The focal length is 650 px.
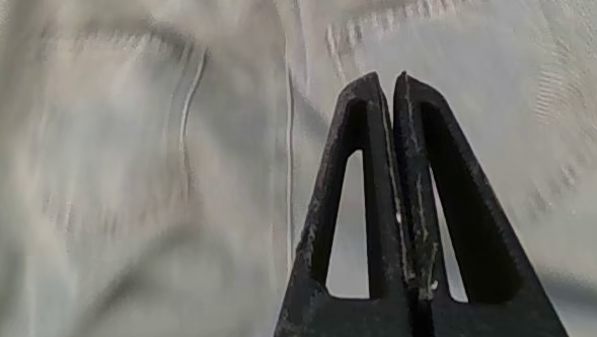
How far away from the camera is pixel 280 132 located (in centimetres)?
43.7

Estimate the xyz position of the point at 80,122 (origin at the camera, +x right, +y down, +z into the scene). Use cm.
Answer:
(-15.1, -3.3, 46.3)

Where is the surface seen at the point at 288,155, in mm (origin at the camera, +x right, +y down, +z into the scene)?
(-6, -10, 436)

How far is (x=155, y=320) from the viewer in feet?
1.506

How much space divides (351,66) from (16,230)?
0.895 feet

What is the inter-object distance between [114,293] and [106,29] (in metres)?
0.182

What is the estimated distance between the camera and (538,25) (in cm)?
36.8

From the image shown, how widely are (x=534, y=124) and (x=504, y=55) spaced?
44 mm

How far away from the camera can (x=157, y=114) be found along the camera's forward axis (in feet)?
1.445

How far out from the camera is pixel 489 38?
14.73 inches

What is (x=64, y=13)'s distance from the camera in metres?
0.463

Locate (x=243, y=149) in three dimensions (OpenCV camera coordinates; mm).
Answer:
(-35, -13, 433)

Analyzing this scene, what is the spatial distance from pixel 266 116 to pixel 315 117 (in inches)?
1.43

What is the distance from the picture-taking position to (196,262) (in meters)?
0.450

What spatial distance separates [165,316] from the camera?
457 mm

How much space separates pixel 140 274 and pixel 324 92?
179mm

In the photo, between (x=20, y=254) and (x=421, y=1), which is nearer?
(x=421, y=1)

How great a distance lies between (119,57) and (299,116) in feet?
0.436

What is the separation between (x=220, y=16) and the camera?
16.71 inches
